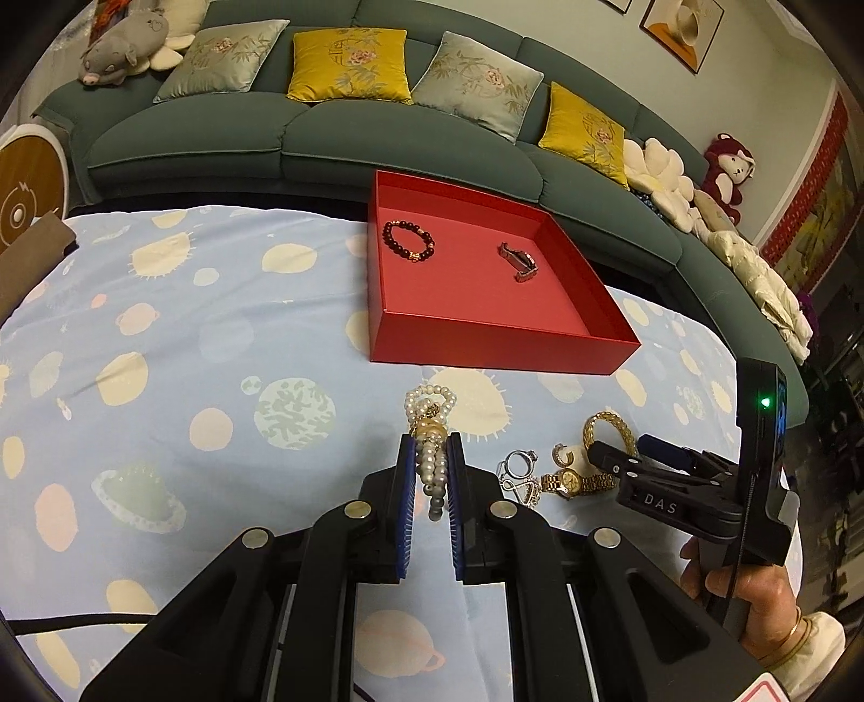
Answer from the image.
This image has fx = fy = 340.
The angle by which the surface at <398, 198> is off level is 86 degrees.
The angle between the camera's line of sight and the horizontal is 47 degrees.
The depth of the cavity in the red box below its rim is 47 millimetres.
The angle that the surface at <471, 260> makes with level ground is 0 degrees.
